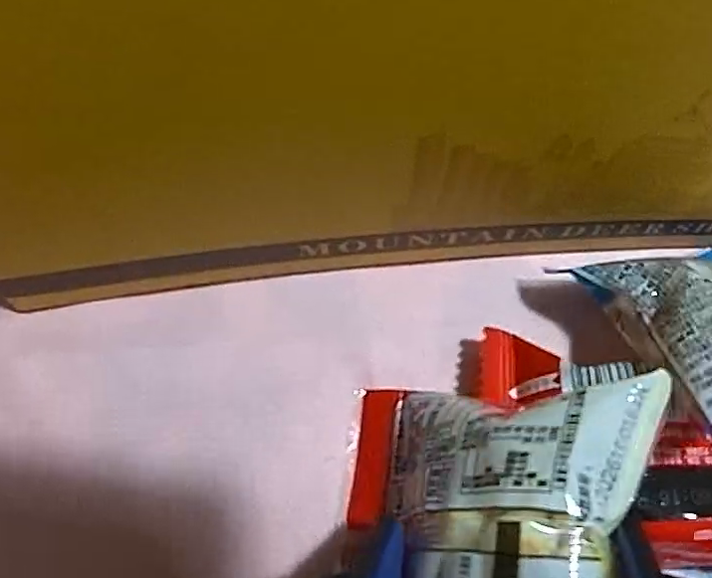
The depth at the surface at (x=573, y=101) is 11.3 centimeters.
In the depth comparison of the surface at (x=68, y=407) and the surface at (x=501, y=422), the closer one is the surface at (x=501, y=422).
The range from the camera to the surface at (x=438, y=23) is 9.6 centimeters.
The surface at (x=643, y=116) has a depth from the camera of 11.7 centimeters.
